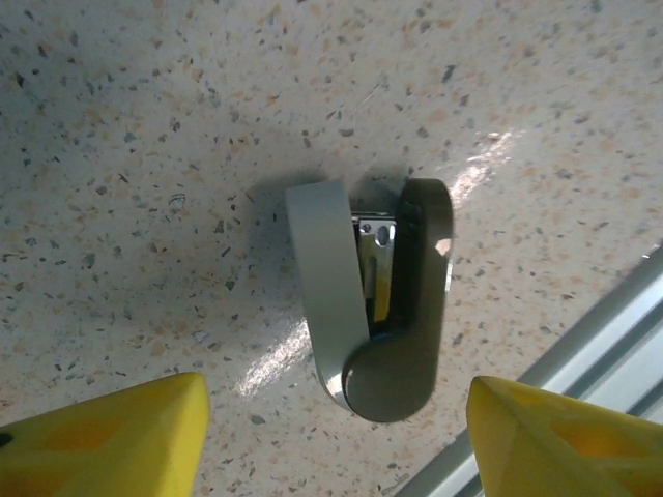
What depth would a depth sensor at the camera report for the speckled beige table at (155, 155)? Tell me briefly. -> Approximately 109 millimetres.
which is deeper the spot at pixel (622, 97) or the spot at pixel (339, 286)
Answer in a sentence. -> The spot at pixel (622, 97) is further away.
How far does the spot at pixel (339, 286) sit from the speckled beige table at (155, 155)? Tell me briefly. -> 61 millimetres
